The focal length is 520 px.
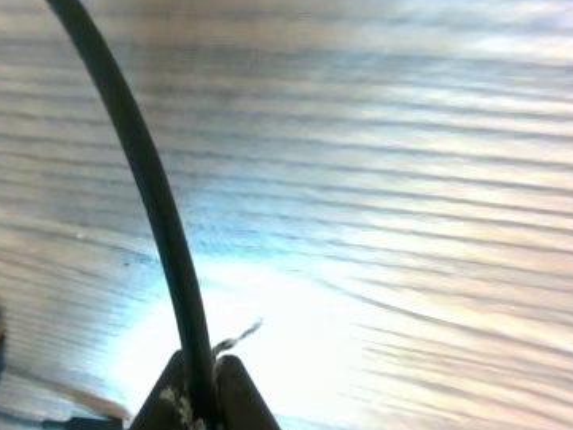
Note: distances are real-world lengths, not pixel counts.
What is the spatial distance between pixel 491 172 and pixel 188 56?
0.105 m

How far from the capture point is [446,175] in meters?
0.179

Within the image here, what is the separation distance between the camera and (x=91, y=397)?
222 millimetres

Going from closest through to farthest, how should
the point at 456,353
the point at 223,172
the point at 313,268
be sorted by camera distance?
the point at 223,172, the point at 313,268, the point at 456,353

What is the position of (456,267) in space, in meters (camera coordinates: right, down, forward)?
(0.060, 0.019, 0.196)

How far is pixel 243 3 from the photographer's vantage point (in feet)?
0.490

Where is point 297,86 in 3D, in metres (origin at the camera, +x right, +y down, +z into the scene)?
(0.003, -0.040, 0.162)

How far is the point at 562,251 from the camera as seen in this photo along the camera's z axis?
19.5 centimetres

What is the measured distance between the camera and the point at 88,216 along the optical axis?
17.9cm

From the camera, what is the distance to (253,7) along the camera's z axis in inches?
5.90

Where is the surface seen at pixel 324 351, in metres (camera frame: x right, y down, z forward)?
(0.014, 0.055, 0.213)

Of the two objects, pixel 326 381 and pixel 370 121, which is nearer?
pixel 370 121

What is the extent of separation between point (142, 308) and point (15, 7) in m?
0.117

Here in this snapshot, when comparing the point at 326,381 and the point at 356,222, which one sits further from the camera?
the point at 326,381

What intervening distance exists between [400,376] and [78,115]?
0.531 ft

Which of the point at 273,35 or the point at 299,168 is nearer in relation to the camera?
the point at 273,35

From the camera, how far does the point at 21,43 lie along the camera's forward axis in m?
0.150

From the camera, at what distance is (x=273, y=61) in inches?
6.21

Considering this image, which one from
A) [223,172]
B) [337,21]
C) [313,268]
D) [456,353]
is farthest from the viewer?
[456,353]

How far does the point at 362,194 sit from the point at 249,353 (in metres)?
0.082

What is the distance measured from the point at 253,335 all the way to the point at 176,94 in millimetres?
101

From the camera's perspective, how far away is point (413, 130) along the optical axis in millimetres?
171

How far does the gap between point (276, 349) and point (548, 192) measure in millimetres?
113
